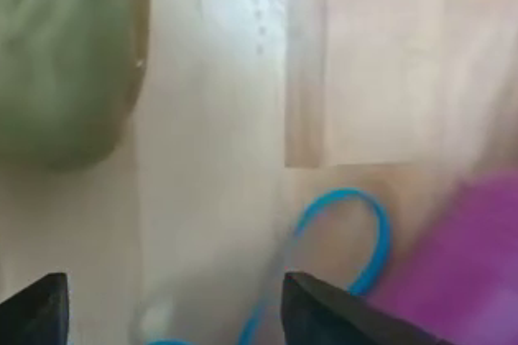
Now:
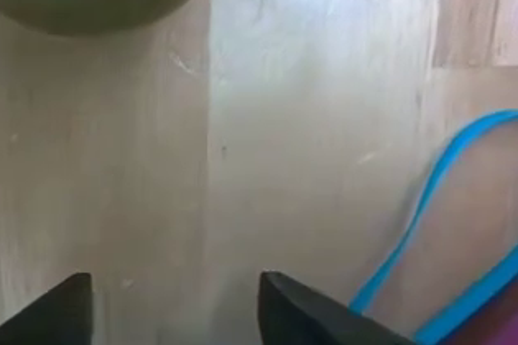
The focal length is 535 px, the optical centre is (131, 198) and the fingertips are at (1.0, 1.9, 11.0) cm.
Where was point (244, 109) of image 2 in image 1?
[165, 202]
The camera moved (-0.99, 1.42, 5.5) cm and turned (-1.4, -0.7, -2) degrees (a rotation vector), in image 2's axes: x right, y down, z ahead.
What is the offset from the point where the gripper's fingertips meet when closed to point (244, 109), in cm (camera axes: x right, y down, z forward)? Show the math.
In image 1: (165, 202)
Lens distortion: small
Corrected for the turn = (165, 202) rotated by (1.4, 0.7, 2) degrees = (172, 190)
Disparity in y = 190 - 109 = 81 px
Pixels from centre = 190 - 198 = -8 px
Depth = (focal length * move down - pixels from centre * move ahead) / disparity = (535 * 1.42 - (-8) * 5.5) / 81 = (759.7 - (-44)) / 81 = 803.7 / 81 = 9.9 cm
Right of the camera = (x - centre x) * depth / focal length = (244 - 131) * 9.9 / 535 = 2.1 cm
Down from the camera = (y - centre y) * depth / focal length = (109 - 198) * 9.9 / 535 = -1.6 cm
Offset = (right, down, depth) - fingertips = (2.1, -1.6, 9.9) - (1.0, 1.9, 11.0) = (1.1, -3.5, -1.1) cm
Is that point where the fingertips would close? no
